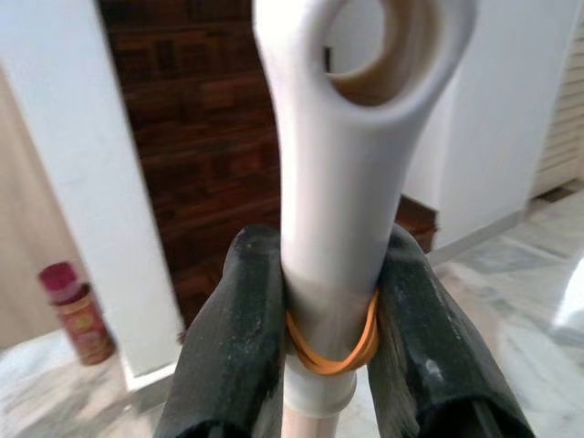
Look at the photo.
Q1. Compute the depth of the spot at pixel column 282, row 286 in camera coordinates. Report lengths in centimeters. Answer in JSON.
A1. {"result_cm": 6.9}

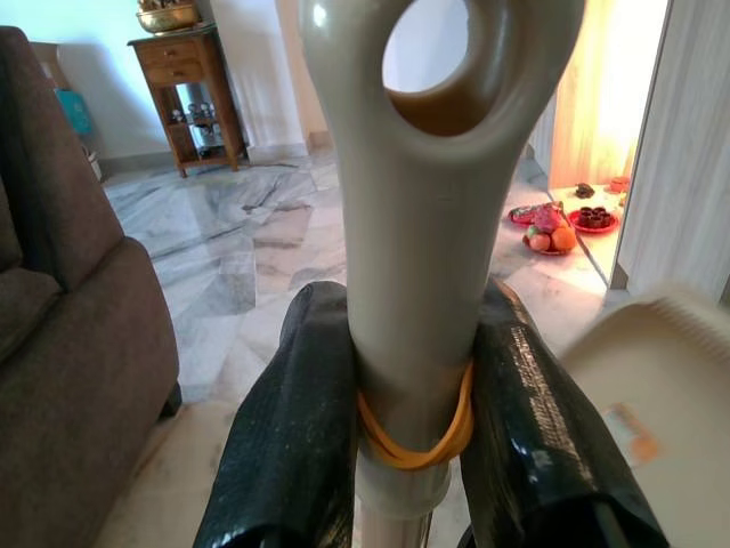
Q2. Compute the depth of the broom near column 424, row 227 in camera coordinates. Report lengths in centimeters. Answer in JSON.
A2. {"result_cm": 5.9}

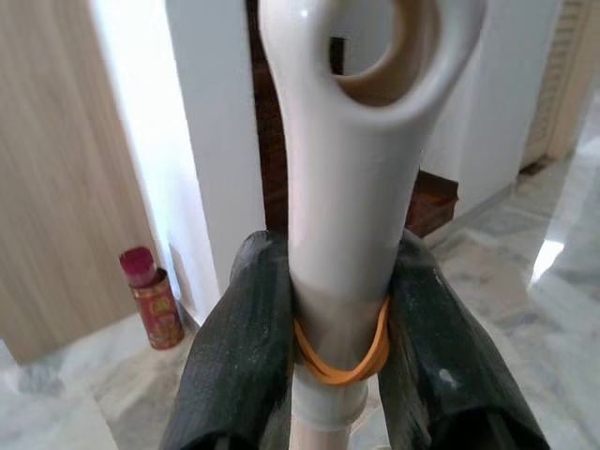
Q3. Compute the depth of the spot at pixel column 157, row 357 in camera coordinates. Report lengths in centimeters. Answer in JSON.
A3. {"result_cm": 106.6}

